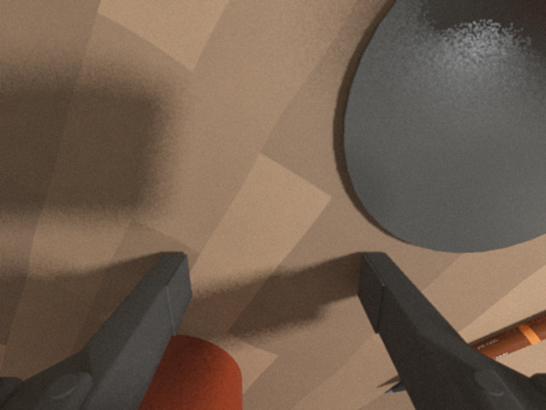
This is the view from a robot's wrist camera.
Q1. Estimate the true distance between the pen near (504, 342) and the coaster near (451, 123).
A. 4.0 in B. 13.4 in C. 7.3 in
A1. A. 4.0 in

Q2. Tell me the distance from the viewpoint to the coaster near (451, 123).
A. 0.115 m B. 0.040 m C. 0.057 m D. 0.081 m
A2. D. 0.081 m

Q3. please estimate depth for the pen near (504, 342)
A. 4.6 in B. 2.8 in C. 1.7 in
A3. A. 4.6 in

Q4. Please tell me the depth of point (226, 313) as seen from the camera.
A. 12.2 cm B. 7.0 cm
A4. A. 12.2 cm

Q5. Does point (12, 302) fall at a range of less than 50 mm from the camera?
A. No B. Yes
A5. A. No

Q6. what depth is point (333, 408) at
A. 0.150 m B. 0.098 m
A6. A. 0.150 m

